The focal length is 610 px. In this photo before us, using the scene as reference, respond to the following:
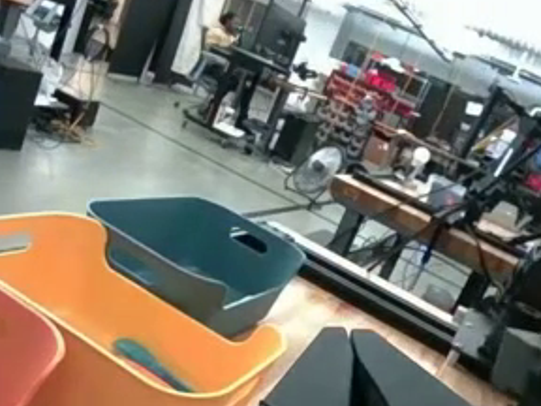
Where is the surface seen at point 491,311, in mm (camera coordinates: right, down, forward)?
(314, 154, 841)

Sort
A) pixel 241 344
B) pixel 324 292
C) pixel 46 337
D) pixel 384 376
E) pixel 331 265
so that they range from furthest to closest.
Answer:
1. pixel 331 265
2. pixel 324 292
3. pixel 241 344
4. pixel 46 337
5. pixel 384 376

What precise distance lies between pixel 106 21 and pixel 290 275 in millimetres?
4390

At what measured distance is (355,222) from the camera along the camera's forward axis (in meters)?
1.99

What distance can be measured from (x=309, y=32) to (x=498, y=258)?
3763 mm

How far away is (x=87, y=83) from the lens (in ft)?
14.81

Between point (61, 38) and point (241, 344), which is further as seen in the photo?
point (61, 38)

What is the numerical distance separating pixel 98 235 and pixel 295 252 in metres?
0.21

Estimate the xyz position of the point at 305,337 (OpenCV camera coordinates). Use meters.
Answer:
(0.037, 0.140, 0.623)

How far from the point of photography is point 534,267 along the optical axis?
67.0 cm

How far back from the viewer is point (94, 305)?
1.550 feet

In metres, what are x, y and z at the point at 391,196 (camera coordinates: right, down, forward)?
(0.395, -0.018, 1.969)

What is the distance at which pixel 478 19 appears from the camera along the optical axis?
4800 mm

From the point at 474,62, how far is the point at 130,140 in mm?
2751

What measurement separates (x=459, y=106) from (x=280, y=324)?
14.221 feet

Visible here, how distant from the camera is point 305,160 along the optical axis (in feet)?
16.46

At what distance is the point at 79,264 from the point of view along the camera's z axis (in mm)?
471

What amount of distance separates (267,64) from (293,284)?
439.0 cm

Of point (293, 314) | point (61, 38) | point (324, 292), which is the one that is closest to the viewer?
point (293, 314)

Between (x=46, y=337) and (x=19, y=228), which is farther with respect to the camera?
(x=19, y=228)

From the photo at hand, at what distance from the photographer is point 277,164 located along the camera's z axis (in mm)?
5245

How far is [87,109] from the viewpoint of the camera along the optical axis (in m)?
4.34

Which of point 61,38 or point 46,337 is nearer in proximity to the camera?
point 46,337
